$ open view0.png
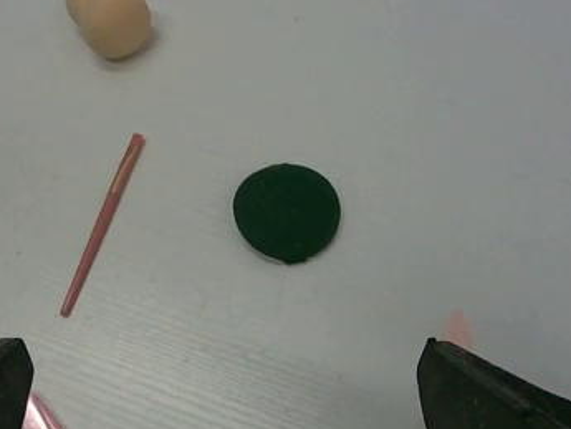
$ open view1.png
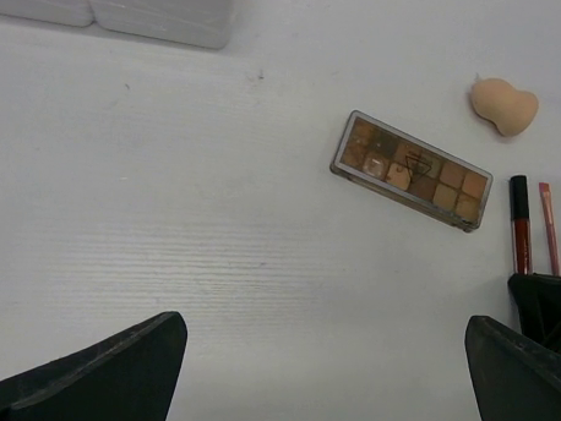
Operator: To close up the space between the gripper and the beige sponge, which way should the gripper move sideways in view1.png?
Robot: right
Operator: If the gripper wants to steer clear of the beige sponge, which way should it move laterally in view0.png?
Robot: right
